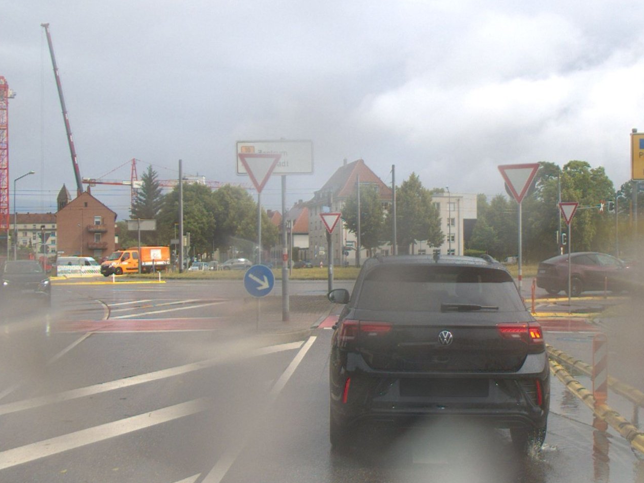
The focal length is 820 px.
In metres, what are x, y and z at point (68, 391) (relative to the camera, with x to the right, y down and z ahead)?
(-3.06, 1.74, 10.21)

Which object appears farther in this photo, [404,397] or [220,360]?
[220,360]

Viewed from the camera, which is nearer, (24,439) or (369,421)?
(369,421)

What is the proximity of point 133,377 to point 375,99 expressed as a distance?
1067cm

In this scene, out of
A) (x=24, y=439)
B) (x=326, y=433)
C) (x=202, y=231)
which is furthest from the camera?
(x=202, y=231)

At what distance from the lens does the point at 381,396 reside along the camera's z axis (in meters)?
6.04

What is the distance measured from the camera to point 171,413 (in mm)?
8239

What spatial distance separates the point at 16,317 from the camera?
32.4m

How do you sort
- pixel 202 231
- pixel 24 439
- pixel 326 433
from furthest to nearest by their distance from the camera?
pixel 202 231, pixel 24 439, pixel 326 433

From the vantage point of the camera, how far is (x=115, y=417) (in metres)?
8.34

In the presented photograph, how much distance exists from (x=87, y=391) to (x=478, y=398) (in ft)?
19.5

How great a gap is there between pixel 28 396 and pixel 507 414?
6158mm

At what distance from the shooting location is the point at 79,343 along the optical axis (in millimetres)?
16323

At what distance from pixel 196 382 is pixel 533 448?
17.7 feet

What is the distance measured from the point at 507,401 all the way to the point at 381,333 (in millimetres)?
1054

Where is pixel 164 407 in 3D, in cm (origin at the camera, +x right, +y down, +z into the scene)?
(-164, 166, 871)

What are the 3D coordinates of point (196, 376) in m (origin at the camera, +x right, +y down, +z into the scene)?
(-1.60, 1.66, 10.68)

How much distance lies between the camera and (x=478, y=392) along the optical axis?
5.89 meters

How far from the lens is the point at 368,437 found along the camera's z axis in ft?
19.5

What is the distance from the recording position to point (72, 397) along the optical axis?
9.59 meters

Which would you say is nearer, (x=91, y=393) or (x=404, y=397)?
(x=404, y=397)

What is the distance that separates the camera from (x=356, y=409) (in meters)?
5.99

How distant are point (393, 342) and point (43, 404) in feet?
16.0
